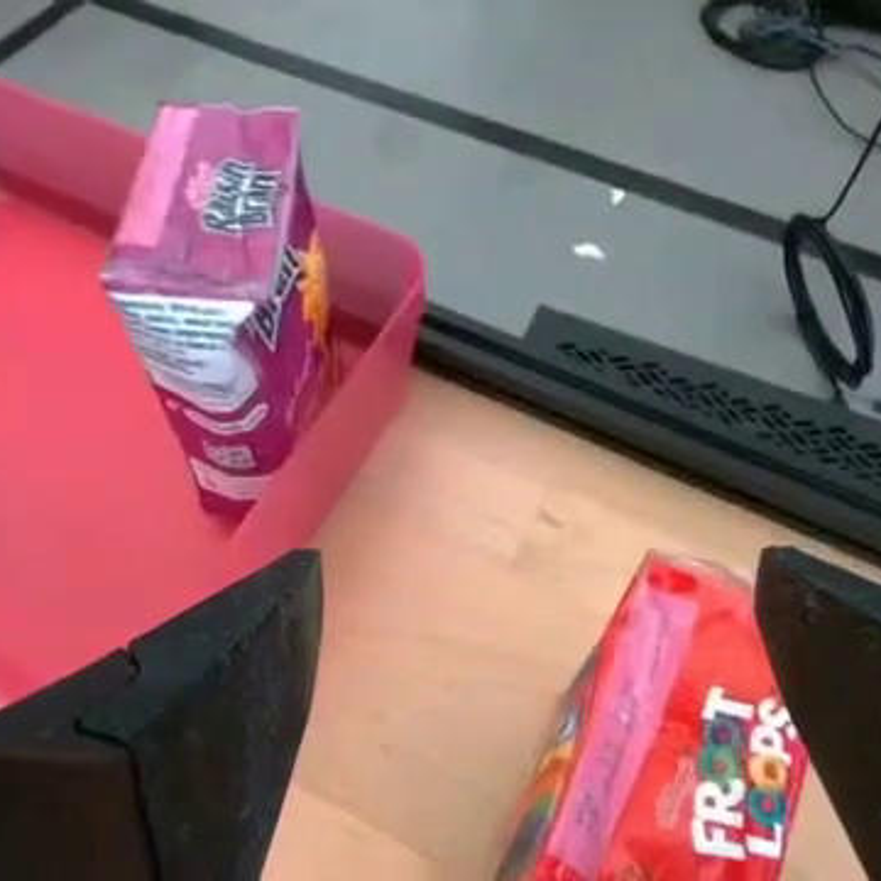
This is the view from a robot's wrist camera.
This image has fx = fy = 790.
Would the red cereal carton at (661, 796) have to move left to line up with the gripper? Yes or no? yes
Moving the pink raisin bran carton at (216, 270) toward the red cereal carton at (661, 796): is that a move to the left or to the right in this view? right
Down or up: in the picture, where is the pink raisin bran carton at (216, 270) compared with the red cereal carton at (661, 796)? up
